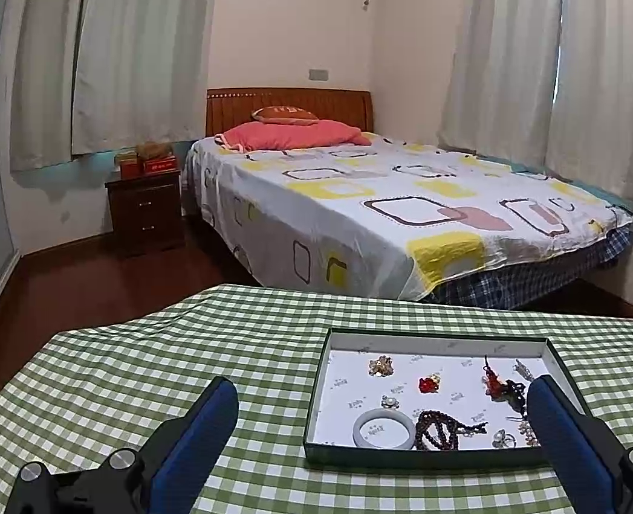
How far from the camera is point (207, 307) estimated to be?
660mm

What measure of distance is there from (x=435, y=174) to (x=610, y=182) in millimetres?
867

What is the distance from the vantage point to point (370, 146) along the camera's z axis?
232.1 centimetres

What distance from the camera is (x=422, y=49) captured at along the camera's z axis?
2.331 m

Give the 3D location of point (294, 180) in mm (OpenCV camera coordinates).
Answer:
(-78, -252, 1225)

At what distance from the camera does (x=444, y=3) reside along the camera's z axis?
2.056m

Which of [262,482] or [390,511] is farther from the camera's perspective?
[262,482]

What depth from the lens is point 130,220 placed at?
78.95 inches

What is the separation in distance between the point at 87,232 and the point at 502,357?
2.542 meters

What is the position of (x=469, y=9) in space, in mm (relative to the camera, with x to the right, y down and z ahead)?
(843, -1541, 1766)

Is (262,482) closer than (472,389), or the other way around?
(262,482)

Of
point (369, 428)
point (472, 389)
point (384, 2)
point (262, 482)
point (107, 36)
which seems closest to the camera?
point (262, 482)

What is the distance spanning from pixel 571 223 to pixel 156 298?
1797 mm

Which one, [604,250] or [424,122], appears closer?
[604,250]

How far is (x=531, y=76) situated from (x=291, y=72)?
66.60 inches

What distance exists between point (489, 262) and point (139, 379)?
73.8cm

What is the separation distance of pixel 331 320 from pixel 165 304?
123.9 cm

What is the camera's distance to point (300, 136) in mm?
2185

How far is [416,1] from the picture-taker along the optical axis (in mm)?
2262

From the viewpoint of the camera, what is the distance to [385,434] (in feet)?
1.216

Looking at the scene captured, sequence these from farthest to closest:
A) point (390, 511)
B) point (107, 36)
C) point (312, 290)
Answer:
point (107, 36) → point (312, 290) → point (390, 511)

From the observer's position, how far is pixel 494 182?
142.3 cm

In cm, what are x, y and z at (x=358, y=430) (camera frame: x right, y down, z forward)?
(4.0, 18.8, 37.3)
